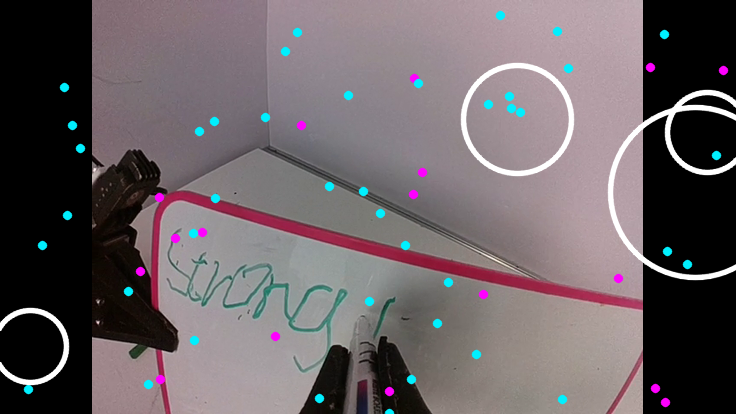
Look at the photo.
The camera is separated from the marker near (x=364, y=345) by 9.1 centimeters.
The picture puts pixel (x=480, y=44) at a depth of 38.7 centimeters.
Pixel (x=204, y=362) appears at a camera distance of 17.1 centimeters.
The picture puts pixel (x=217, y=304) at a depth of 16.8 centimeters.
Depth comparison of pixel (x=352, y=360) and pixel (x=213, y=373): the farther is pixel (x=213, y=373).
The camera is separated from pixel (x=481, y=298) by 15.1 centimeters.
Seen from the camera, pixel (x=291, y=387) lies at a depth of 16.2 centimeters.
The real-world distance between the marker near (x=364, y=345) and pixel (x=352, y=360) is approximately 0.9 centimeters.
